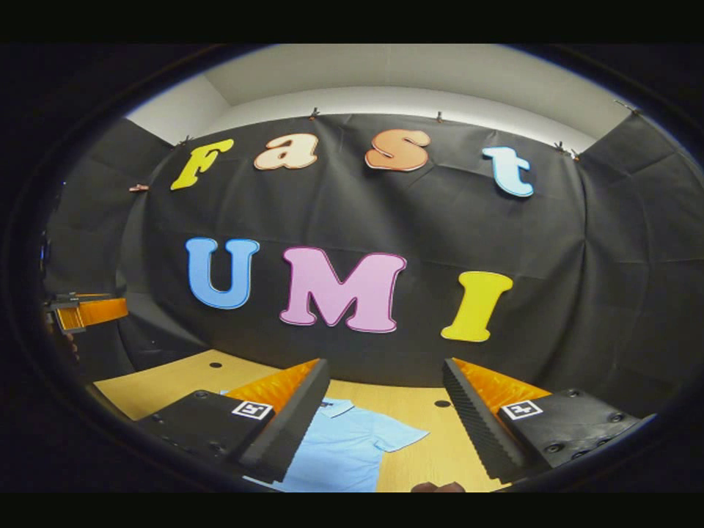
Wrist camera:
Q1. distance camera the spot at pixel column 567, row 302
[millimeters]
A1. 511 mm

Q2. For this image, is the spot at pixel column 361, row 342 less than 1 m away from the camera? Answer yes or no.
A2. Yes

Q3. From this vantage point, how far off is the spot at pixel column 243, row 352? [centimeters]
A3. 71.8 cm

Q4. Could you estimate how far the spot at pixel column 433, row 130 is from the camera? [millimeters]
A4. 604 mm

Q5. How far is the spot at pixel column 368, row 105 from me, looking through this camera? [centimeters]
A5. 71.0 cm

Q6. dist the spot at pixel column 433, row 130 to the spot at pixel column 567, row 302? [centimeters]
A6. 78.0 cm

